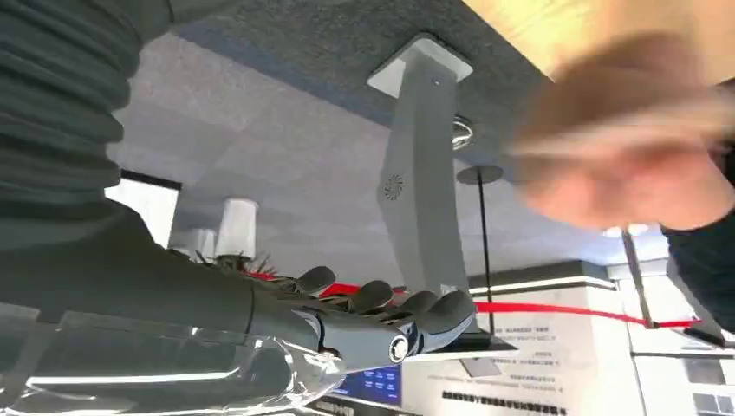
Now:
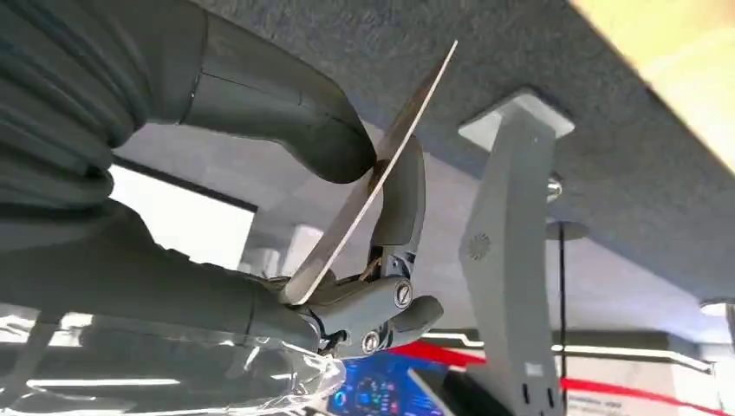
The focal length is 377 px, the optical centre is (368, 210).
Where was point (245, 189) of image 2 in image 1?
[163, 165]
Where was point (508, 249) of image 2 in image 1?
[418, 186]
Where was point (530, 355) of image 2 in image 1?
[445, 278]
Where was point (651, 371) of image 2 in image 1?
[569, 295]
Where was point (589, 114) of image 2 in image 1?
[484, 56]
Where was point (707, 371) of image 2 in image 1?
[614, 288]
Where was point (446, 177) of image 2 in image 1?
[366, 134]
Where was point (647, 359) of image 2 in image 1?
[565, 285]
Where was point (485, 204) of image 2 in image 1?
[397, 149]
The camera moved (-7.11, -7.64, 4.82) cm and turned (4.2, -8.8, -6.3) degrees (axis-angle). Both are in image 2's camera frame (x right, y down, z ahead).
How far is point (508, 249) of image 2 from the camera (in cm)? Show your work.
Same point in image 1: (418, 186)
Lens distortion: small
With the camera's turn undone = (418, 186) rotated by (-4.2, 8.8, 6.3) degrees = (479, 222)
Parallax in x = 479 - 508 = -29 px
Pixels from centre = 479 - 368 = 111 px
Depth = (focal length × move right - pixels from centre × move ahead) / parallax = (377 × (-7.11) - 111 × 4.82) / (-29) = (-2680.47 - 535.02) / (-29) = -3215.49 / (-29) = 110.9 cm
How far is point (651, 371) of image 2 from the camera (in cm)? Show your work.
Same point in image 1: (569, 295)
Lens distortion: small
With the camera's turn undone = (569, 295) rotated by (-4.2, 8.8, 6.3) degrees = (643, 363)
Parallax in x = 643 - 651 = -8 px, too small to triangulate
Depth ≈ 425.6 cm
